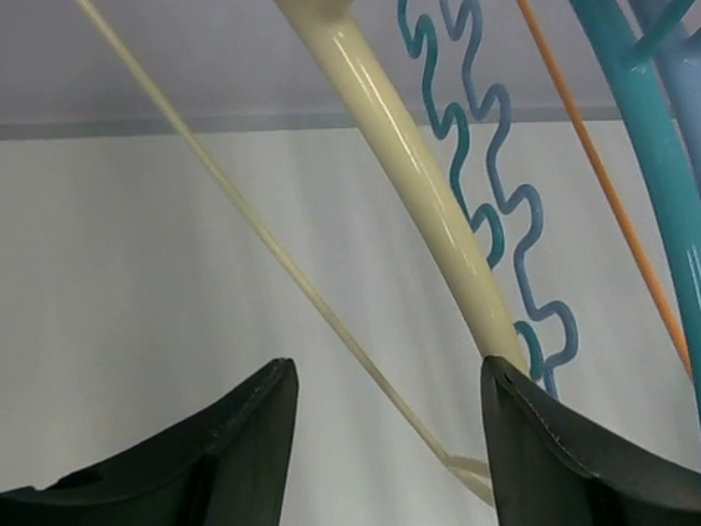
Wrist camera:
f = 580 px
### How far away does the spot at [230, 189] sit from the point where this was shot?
23.2 inches

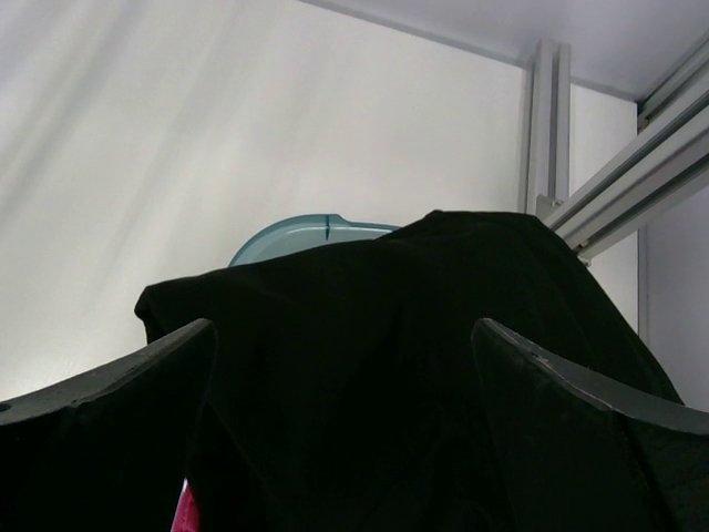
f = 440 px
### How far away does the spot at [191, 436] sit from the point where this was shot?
5.0 inches

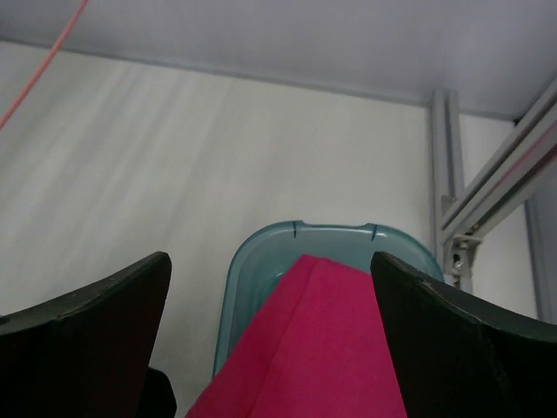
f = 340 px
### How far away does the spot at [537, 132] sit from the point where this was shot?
10.9 inches

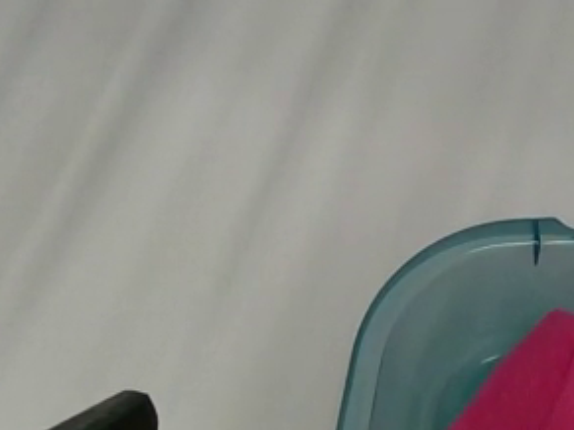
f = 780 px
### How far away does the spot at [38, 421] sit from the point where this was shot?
17.5 inches

